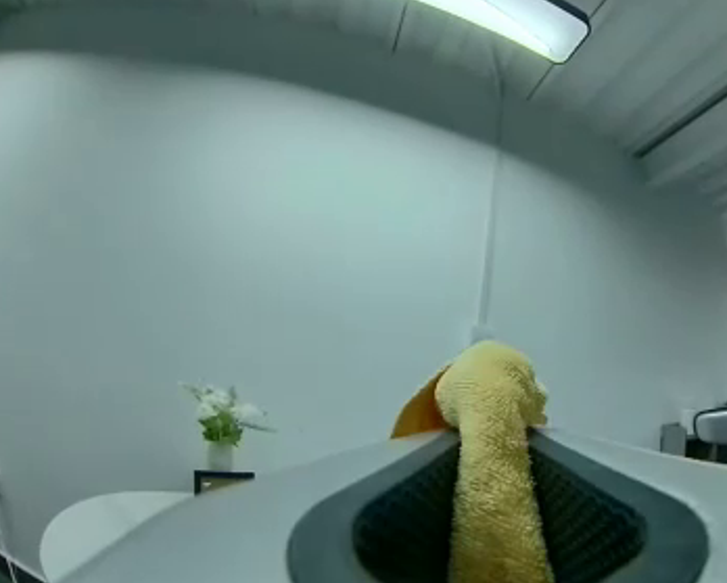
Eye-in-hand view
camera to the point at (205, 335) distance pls around 101.5 cm
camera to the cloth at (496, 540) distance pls around 7.3 cm
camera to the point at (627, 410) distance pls around 98.5 cm
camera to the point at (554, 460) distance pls around 7.2 cm
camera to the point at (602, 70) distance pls around 94.1 cm
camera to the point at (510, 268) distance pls around 110.0 cm
